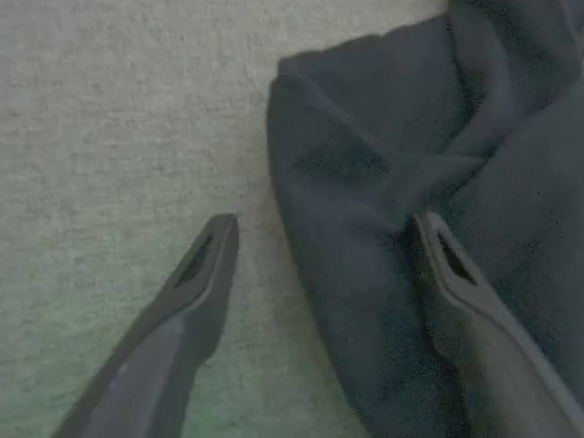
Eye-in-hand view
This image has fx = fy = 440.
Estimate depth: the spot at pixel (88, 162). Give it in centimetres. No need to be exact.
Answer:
11
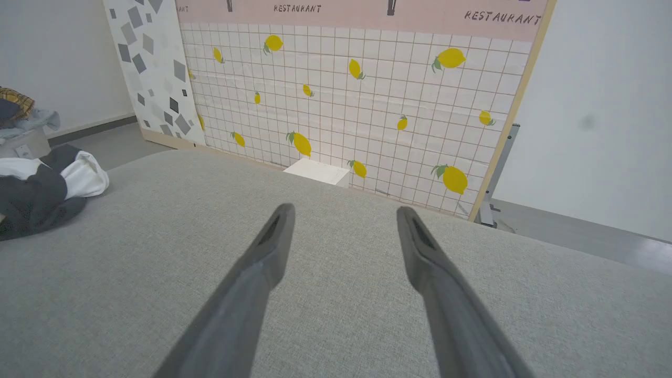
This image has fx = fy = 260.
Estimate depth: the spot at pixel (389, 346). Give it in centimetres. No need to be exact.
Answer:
22
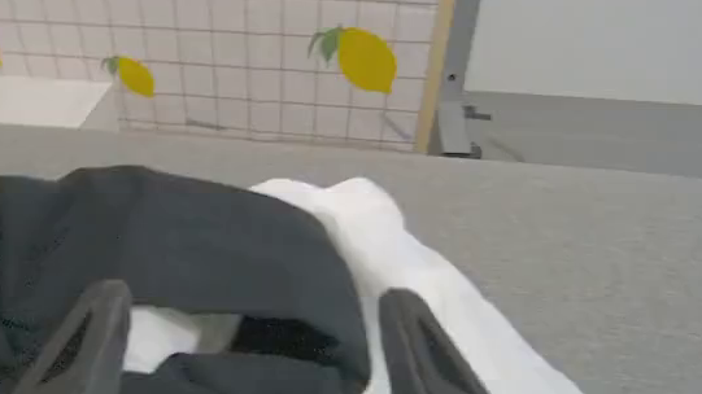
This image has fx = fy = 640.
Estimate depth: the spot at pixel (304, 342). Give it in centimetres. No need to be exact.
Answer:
22
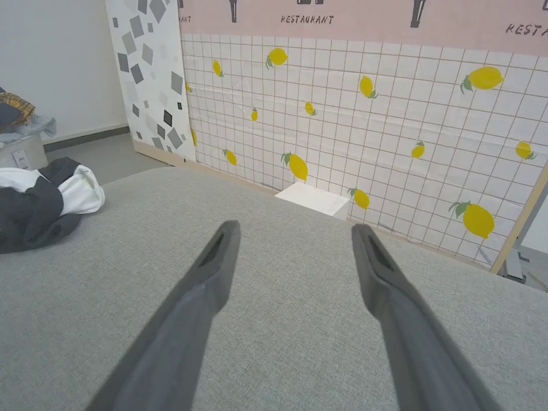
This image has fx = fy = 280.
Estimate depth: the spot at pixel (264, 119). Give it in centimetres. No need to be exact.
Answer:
108
